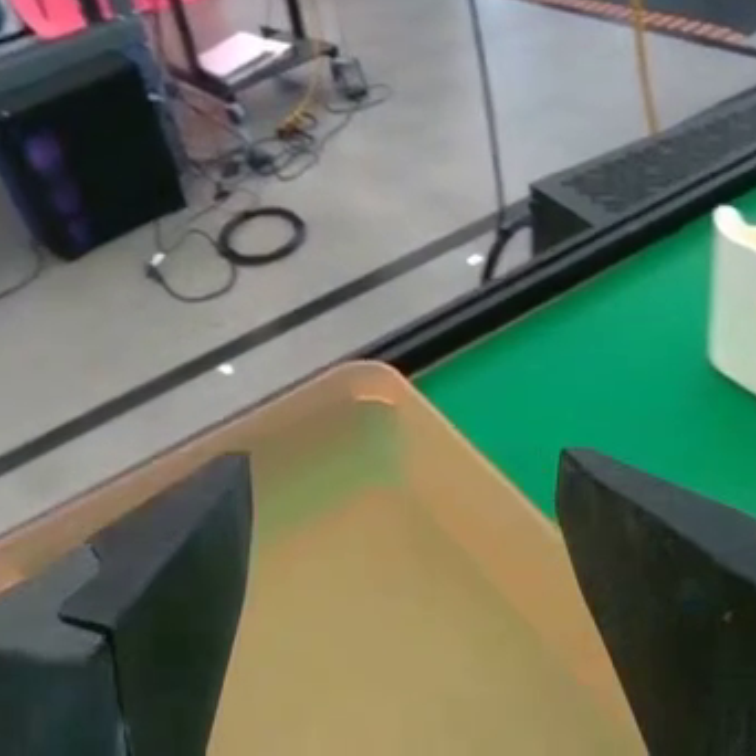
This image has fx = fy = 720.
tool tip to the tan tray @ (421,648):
19.5 cm
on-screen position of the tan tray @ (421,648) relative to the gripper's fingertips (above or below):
below
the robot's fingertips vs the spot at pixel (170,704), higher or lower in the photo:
higher
